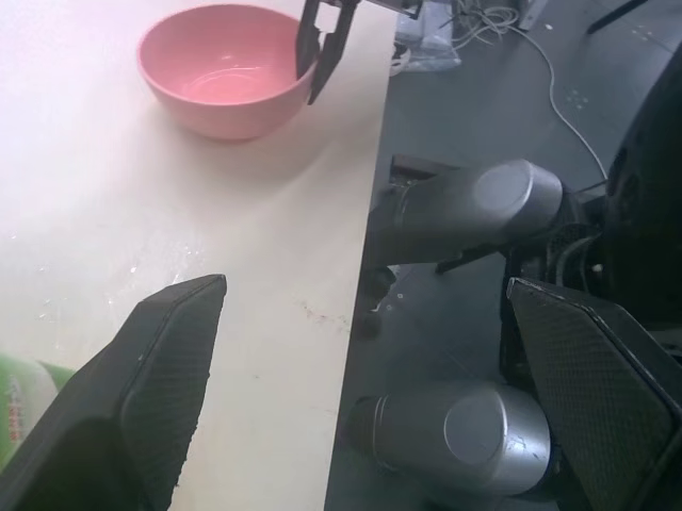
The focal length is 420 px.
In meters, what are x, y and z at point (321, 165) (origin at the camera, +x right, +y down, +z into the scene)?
(-0.015, -0.071, 0.326)

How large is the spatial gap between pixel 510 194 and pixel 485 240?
5.4 centimetres

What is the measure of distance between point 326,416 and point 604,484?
0.199 m

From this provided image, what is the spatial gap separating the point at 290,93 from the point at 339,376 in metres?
0.187

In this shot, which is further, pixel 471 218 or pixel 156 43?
pixel 471 218

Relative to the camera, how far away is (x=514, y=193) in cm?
41.4

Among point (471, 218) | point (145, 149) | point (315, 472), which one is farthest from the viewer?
point (471, 218)

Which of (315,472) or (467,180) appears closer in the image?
(315,472)

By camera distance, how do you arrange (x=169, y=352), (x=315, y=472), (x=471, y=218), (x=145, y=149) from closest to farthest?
(x=169, y=352) < (x=315, y=472) < (x=145, y=149) < (x=471, y=218)

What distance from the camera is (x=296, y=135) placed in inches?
13.11

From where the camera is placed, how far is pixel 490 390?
0.363 m

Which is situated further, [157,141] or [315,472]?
[157,141]

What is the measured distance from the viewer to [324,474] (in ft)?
0.783

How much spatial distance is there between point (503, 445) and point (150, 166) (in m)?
0.347

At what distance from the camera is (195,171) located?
0.313 m

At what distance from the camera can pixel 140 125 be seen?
323mm

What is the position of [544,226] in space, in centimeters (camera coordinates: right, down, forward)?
(20.3, -3.0, 41.8)

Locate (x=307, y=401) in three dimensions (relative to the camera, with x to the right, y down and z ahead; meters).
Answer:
(-0.020, 0.089, 0.255)

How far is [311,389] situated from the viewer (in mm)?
258

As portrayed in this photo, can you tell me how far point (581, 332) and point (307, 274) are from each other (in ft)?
0.747

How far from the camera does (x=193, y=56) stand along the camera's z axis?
0.323m

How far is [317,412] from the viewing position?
25.3 cm

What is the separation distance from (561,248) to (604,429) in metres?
0.373
